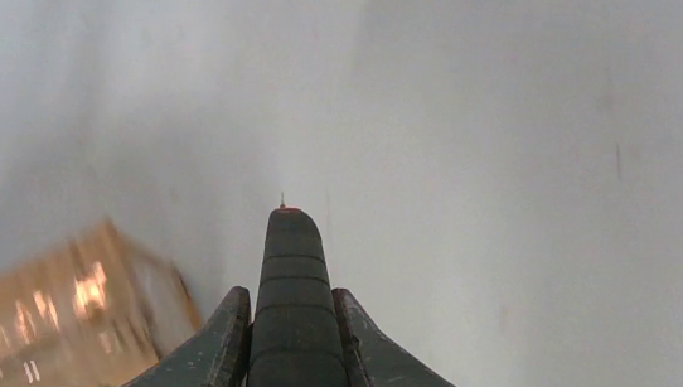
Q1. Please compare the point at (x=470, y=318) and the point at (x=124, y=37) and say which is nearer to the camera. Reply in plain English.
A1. Out of the point at (x=470, y=318) and the point at (x=124, y=37), closest to the camera is the point at (x=470, y=318).

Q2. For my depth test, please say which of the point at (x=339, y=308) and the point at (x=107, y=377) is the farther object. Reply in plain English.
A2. In terms of distance to the camera, between the point at (x=339, y=308) and the point at (x=107, y=377) the larger belongs to the point at (x=107, y=377).

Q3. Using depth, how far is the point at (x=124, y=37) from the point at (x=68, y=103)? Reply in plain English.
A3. The actual distance between the point at (x=124, y=37) and the point at (x=68, y=103) is close to 70 mm.

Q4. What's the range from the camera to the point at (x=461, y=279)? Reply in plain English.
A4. The photo places the point at (x=461, y=279) at a depth of 376 mm.

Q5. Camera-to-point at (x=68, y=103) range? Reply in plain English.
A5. Judging by eye, the point at (x=68, y=103) is 409 mm from the camera.

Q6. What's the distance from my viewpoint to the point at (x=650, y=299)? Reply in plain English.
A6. In camera coordinates, the point at (x=650, y=299) has a depth of 376 mm.

